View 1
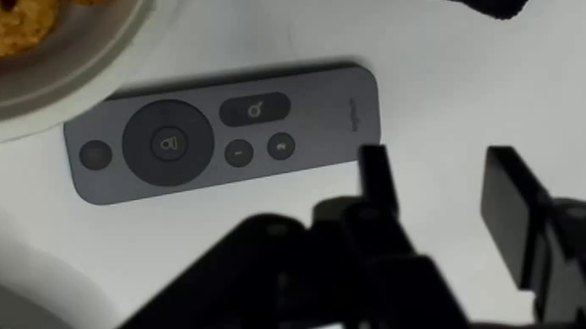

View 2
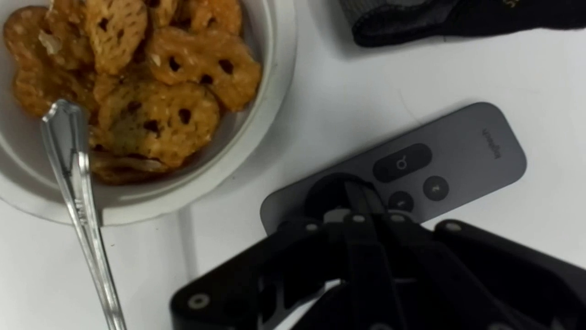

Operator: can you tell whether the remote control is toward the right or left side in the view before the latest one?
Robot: Left.
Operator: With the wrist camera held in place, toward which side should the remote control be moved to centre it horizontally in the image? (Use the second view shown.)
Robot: Left.
